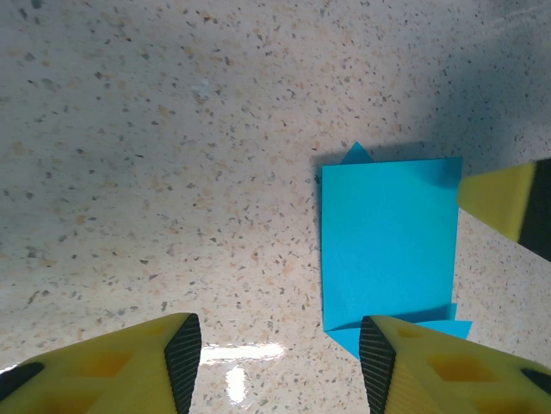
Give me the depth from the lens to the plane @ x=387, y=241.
200 millimeters.

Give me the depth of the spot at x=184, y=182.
147 millimeters.

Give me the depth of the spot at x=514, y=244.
277 millimeters.

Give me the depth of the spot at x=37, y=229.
123 millimeters.

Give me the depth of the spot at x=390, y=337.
74 millimeters.

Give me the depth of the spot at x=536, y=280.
299 millimeters.

